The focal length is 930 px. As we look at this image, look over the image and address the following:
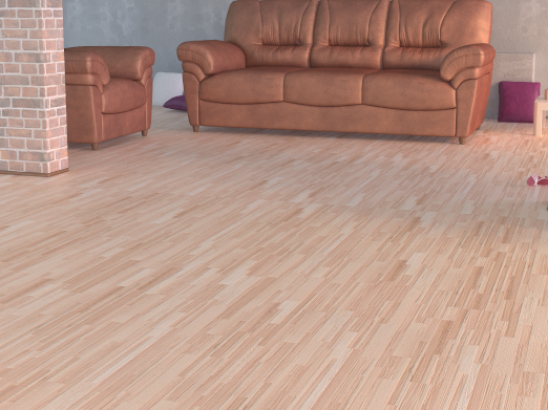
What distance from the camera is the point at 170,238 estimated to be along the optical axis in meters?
3.64

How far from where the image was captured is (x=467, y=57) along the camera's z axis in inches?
235

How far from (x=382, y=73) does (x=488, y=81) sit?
885 mm

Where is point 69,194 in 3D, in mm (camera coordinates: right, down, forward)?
(-982, -52, 4496)

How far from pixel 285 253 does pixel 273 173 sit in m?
1.68

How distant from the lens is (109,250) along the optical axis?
3.47 m

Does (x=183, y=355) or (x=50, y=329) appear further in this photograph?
(x=50, y=329)

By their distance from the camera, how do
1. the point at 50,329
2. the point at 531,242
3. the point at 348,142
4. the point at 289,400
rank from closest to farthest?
the point at 289,400, the point at 50,329, the point at 531,242, the point at 348,142

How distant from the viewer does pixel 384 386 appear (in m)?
2.22

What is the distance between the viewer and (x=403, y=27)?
6.78 meters

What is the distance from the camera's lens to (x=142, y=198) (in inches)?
173

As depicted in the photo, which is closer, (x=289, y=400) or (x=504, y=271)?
(x=289, y=400)

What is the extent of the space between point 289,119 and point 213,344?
4.09 m

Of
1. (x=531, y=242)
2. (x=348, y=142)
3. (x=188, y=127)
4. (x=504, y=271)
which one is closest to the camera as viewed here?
(x=504, y=271)

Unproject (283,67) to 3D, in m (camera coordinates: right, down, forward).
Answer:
(0.07, -1.02, 6.85)

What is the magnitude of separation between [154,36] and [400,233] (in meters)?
5.39

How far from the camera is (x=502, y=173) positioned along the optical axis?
5.05 m

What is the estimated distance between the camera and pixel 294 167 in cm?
526

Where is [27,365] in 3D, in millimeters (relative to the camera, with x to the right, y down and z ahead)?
(-615, 400, 2361)

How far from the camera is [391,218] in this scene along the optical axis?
13.0ft

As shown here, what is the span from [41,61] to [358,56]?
2.72 meters

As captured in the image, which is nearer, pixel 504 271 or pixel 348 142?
pixel 504 271

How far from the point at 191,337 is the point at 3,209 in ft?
6.29
